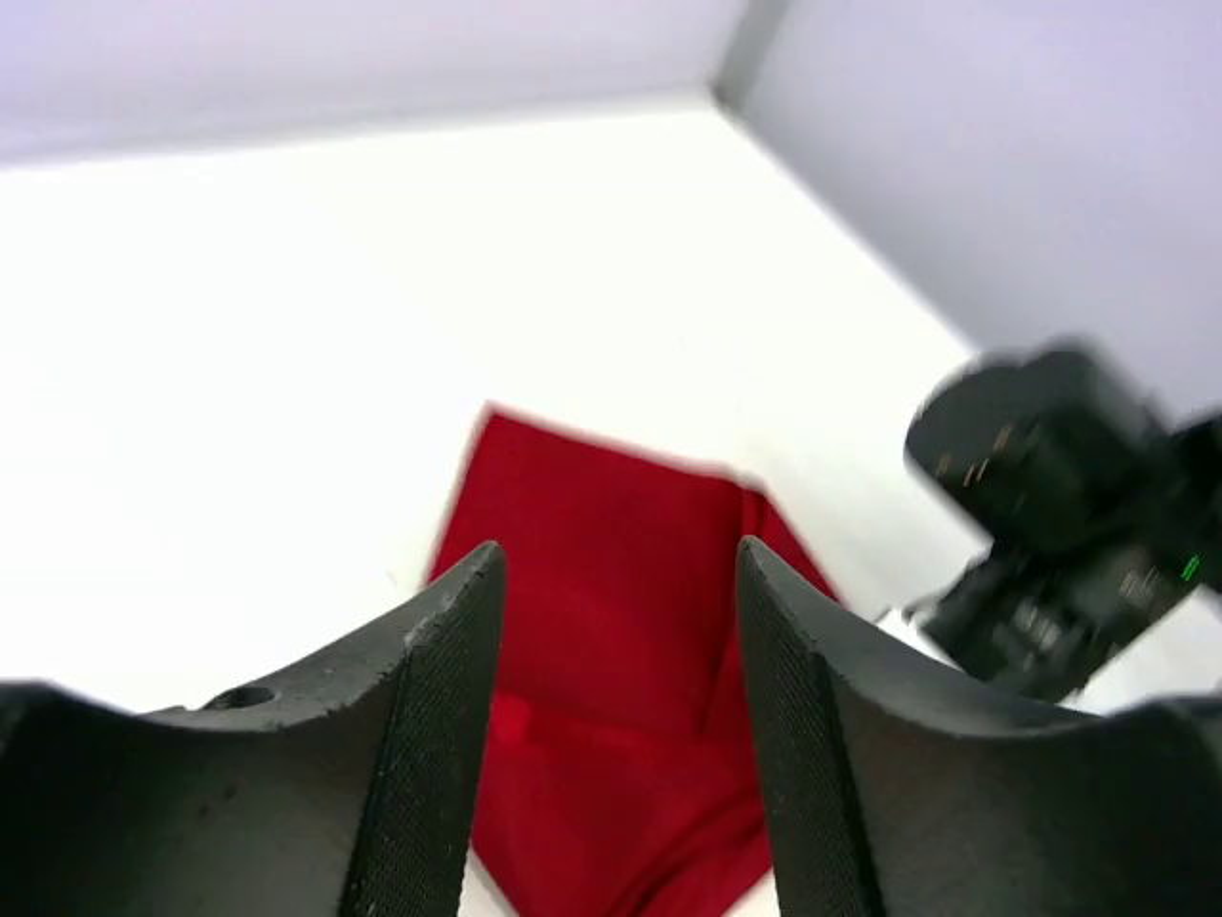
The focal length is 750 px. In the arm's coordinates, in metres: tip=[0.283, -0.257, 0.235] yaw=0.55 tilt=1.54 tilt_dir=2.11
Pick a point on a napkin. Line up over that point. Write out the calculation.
Napkin: pixel (611, 612)
Going straight down, the gripper lands at: (460, 815)
Offset right in the picture: about 0.068 m
Offset up in the picture: about 0.107 m
Picture right, in the arm's axes = (cos(yaw), sin(yaw)) = (cos(0.55), sin(0.55)) = (0.853, 0.523)
Picture up, in the arm's axes = (-sin(yaw), cos(yaw)) = (-0.523, 0.853)
Move = offset right * picture right + offset up * picture up = 0.068 * (0.853, 0.523) + 0.107 * (-0.523, 0.853) = (0.002, 0.127) m
Target = tip + move = (0.283, -0.257) + (0.002, 0.127) = (0.285, -0.130) m
Distance to move = sqrt(0.002^2 + 0.127^2) = 0.127 m
Already lined up (within 0.02 m)? 0.127 >= 0.02, so no
